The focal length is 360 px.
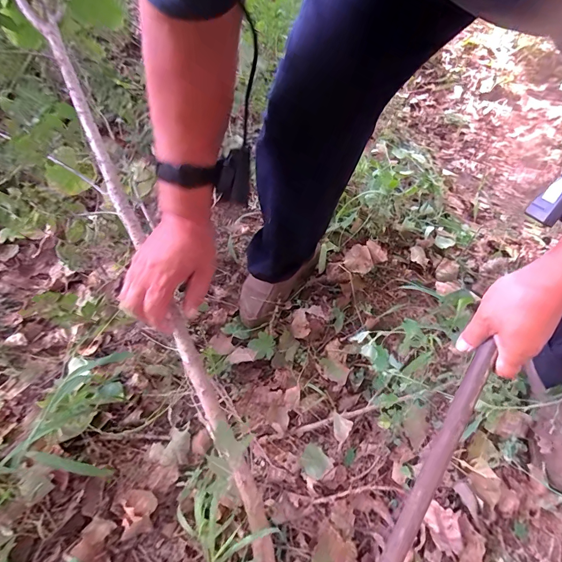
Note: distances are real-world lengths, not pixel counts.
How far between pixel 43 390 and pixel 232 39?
2.127ft

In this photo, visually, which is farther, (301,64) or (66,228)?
(66,228)

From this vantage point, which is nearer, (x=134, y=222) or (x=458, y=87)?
(x=134, y=222)

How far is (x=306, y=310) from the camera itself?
71.9 cm

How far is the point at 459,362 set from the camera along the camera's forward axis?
68.4 centimetres

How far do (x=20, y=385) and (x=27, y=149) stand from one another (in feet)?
1.33

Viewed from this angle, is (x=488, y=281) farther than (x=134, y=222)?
Yes

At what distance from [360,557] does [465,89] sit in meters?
2.04

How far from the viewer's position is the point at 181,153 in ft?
1.27

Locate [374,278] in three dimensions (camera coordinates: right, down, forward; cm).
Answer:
(22.1, -1.0, 79.7)

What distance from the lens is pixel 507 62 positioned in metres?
1.80

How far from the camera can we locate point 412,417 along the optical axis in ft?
2.11

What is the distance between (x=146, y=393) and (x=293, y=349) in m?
0.27

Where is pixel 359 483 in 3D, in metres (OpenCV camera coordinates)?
(0.132, 0.320, 0.586)

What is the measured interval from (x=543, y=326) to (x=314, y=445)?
418mm

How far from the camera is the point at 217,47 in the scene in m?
0.35

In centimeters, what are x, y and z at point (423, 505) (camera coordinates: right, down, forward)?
(15.8, 24.2, 39.2)

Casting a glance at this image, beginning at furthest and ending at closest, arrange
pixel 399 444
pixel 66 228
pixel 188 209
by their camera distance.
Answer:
pixel 399 444 → pixel 66 228 → pixel 188 209

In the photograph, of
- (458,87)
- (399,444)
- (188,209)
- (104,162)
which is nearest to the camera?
(188,209)

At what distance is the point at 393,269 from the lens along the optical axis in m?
0.81

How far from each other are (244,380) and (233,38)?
21.60 inches

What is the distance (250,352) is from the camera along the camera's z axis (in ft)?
2.25

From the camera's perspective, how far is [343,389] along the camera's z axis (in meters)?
0.66
